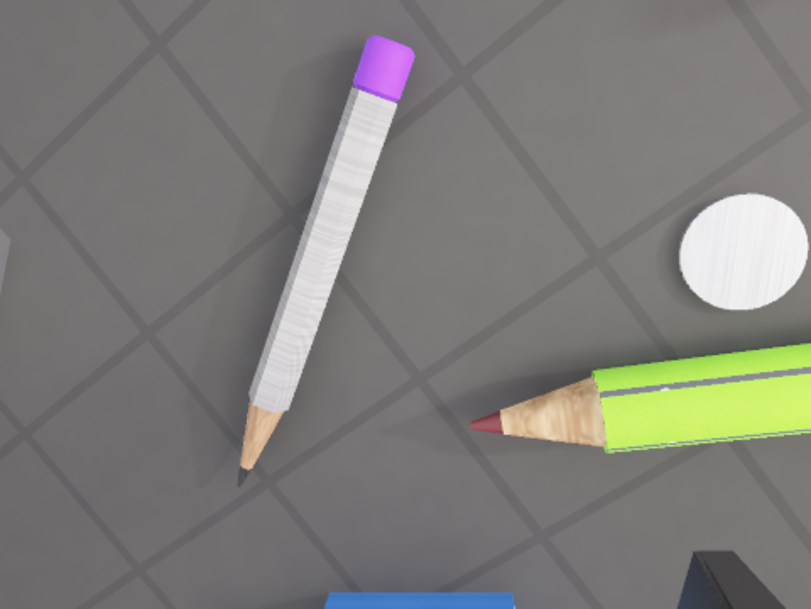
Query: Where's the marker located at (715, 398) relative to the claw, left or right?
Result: right
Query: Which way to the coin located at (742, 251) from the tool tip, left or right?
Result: right
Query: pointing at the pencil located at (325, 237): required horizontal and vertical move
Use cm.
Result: right: 0, up: 2
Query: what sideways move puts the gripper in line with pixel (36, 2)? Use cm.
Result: left: 7
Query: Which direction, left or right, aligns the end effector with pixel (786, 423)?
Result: right
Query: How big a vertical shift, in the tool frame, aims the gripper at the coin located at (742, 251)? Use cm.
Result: up: 2
